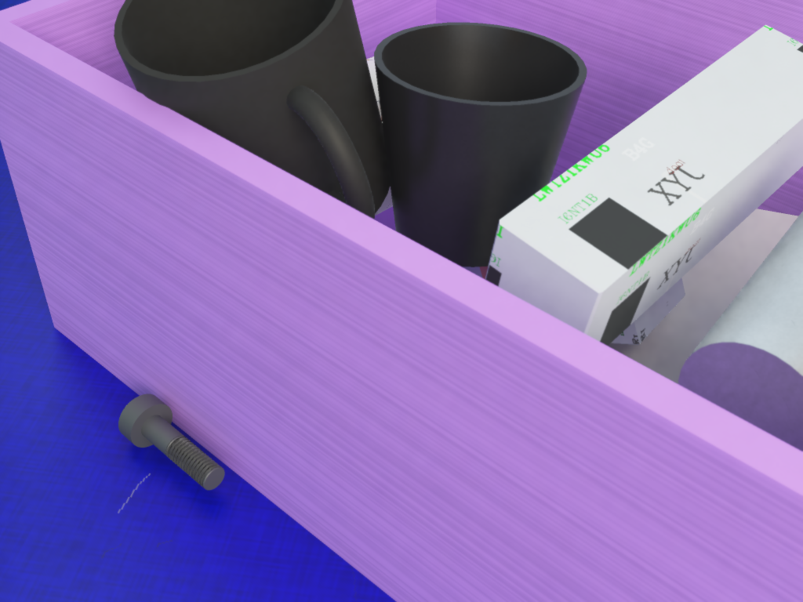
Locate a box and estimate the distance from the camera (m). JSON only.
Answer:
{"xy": [658, 192], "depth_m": 0.345}

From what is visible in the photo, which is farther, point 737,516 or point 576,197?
point 576,197

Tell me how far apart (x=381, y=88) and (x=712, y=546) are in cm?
21.1

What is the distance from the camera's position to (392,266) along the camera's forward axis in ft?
0.99

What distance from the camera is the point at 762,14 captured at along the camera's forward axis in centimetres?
49.1

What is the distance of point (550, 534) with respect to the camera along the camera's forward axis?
1.019ft

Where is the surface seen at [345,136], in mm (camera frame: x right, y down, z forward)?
(-19, -57, 355)

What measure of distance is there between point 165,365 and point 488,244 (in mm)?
157

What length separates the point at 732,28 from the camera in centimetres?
50.6

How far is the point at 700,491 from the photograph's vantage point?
0.26 metres

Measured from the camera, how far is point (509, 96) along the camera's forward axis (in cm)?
43.5

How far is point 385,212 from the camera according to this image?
0.61 meters

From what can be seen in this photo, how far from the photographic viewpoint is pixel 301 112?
0.36 m

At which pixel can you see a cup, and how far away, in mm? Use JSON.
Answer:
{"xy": [466, 141], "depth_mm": 373}

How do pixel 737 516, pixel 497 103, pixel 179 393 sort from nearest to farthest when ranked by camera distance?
pixel 737 516
pixel 497 103
pixel 179 393

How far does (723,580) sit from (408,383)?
11.1 centimetres

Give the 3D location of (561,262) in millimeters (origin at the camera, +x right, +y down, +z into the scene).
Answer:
(50, -12, 318)

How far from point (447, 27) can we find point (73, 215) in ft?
0.60

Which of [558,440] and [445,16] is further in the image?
[445,16]
